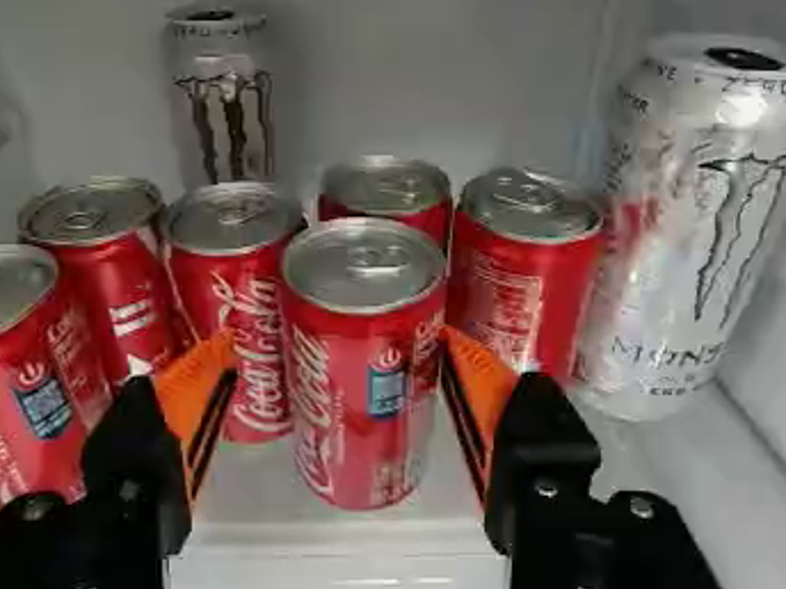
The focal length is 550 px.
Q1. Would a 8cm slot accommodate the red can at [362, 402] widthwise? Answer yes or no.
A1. Yes.

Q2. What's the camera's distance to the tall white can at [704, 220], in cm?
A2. Depth: 18.9cm.

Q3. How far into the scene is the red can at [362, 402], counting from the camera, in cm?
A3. The depth is 17.7cm.

